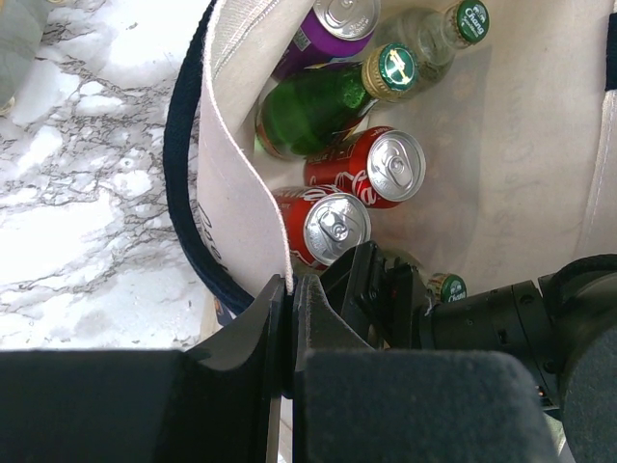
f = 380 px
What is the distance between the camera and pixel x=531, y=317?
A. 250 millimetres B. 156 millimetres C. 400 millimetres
B

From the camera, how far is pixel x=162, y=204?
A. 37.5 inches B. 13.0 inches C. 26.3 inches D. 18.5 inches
B

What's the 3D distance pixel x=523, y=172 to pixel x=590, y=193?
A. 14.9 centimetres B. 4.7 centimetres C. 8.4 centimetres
B

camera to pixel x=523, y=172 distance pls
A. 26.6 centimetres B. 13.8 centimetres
A

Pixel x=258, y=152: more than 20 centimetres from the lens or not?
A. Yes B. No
A

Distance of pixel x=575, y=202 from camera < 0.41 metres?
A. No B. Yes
B

